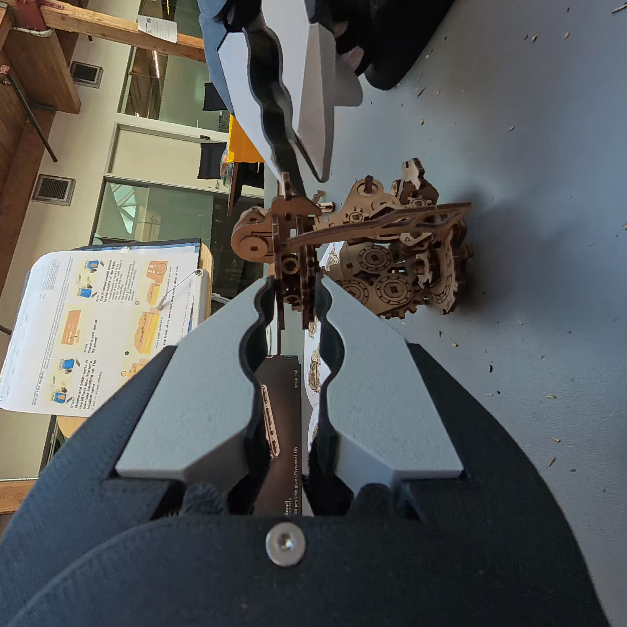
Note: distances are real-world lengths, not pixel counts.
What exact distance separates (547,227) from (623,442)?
3.03 inches

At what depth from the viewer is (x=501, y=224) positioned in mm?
154

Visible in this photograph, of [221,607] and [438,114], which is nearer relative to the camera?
[221,607]

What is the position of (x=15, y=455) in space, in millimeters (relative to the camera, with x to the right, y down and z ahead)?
(-3002, 1417, 3235)

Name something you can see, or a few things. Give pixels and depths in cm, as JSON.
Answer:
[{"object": "instruction sheet", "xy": [104, 325], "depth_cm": 54.7}]

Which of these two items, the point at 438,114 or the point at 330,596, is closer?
the point at 330,596

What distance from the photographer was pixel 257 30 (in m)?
0.186

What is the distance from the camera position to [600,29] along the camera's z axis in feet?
0.390

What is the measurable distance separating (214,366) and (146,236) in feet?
16.676

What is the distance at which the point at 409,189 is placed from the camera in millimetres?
157

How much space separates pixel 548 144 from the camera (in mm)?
135

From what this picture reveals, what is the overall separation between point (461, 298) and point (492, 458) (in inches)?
4.65

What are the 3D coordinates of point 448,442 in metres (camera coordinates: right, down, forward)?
(0.027, 0.026, 0.071)

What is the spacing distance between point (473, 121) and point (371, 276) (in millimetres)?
94

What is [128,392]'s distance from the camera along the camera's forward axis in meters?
0.079

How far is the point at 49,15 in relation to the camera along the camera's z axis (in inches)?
138.56

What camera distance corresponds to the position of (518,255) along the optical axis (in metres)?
0.145

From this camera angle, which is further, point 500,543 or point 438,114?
point 438,114
